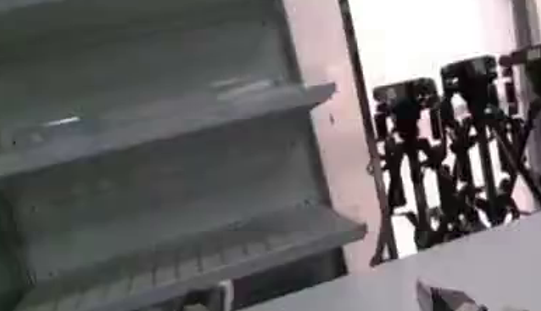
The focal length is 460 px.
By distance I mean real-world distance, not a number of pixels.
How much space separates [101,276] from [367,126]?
2.625ft

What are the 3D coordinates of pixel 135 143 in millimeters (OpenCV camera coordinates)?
(-298, -25, 1045)

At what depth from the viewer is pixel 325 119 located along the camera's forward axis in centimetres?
152.3

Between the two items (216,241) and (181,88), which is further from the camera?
(181,88)

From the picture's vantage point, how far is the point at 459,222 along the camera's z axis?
49.73 inches

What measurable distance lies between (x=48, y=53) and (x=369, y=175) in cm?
104.2

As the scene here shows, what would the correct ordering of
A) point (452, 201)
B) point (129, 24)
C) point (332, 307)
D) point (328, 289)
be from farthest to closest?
point (129, 24)
point (452, 201)
point (328, 289)
point (332, 307)

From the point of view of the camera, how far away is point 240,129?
1.449 meters

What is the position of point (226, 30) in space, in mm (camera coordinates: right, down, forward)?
(-135, -387, 1468)

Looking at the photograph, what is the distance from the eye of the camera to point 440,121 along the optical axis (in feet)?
3.884

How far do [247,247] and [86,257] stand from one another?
513mm

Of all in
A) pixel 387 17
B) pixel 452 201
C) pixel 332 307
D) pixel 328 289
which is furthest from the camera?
pixel 387 17

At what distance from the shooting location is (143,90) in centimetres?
142.1

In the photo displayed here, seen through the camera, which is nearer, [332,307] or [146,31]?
[332,307]

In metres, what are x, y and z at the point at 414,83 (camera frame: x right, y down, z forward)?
(0.390, -0.195, 1.244)

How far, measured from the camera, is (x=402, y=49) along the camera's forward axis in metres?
1.793

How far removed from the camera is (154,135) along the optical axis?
1.047m

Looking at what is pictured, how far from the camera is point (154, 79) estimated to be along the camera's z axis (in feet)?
4.683

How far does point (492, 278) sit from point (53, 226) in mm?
1199

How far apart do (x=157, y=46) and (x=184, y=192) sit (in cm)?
44.5

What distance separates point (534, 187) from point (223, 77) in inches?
41.80

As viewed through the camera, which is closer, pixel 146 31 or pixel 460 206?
pixel 460 206

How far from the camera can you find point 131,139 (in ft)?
3.416
